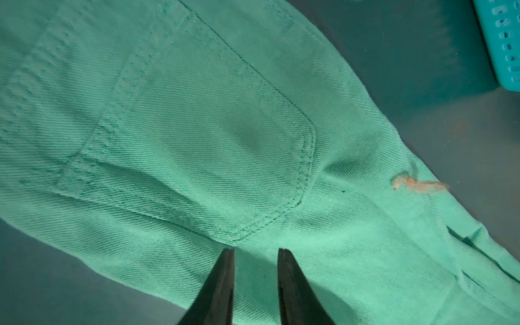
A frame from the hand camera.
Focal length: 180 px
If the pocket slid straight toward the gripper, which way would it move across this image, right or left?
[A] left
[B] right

[B]

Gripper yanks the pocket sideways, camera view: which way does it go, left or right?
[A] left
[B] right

[B]

